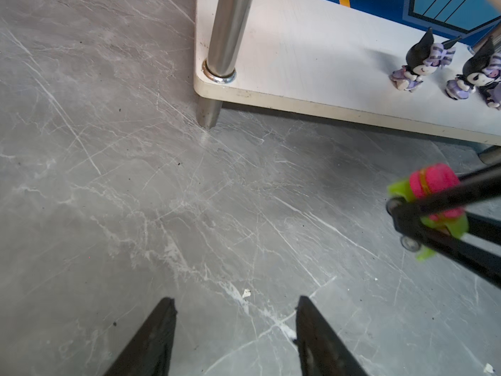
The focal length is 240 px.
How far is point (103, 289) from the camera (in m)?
0.17
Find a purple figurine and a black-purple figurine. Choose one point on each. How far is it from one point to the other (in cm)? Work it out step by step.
Purple figurine: at (427, 57), depth ≈ 25.1 cm
Black-purple figurine: at (487, 68), depth ≈ 27.0 cm
Difference in the image plane ≈ 8.3 cm
Depth difference = 27.0 - 25.1 = 1.9 cm
Distance = √(difference in the image plane² + depth difference²) = √(8.3² + 1.9²) = 8.5 cm
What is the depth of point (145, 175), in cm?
22.0
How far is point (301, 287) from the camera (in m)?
0.21
